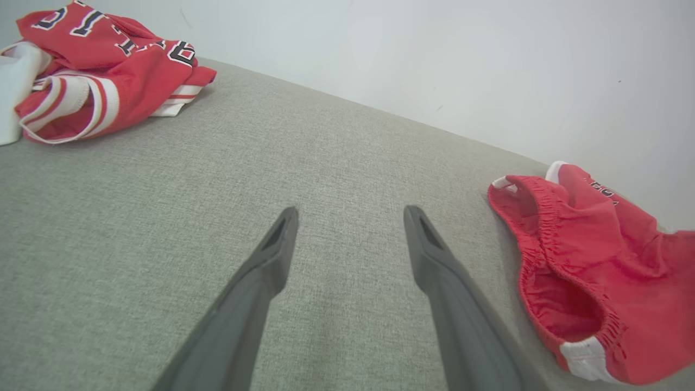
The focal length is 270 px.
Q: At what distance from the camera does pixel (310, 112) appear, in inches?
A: Its depth is about 13.5 inches.
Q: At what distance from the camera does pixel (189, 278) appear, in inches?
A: Its depth is about 6.3 inches.
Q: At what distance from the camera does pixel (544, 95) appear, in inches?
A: Its depth is about 24.0 inches.
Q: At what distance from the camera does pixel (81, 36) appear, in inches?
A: Its depth is about 8.1 inches.
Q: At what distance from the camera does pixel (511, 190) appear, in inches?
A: Its depth is about 11.3 inches.
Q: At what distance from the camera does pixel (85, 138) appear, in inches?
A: Its depth is about 7.7 inches.
